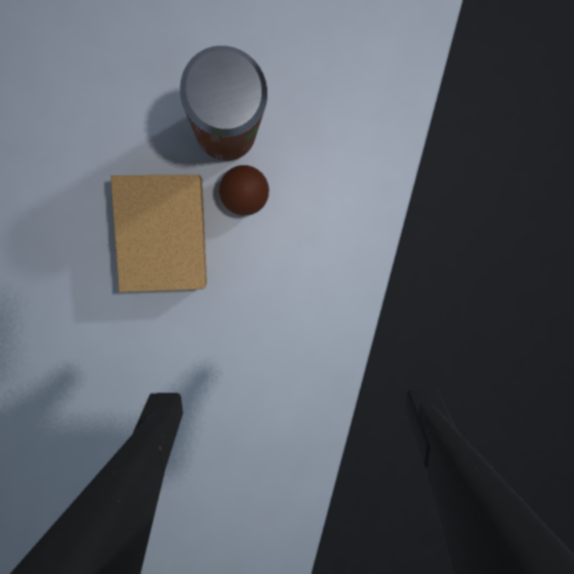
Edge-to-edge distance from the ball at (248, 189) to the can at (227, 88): 0.7cm
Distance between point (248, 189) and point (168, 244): 7.9cm
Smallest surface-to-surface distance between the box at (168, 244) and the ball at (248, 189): 1.5cm
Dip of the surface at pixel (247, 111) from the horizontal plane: 1 degree
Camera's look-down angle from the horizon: 79 degrees
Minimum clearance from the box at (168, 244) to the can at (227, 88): 2.0cm
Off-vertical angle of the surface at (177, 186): 90 degrees
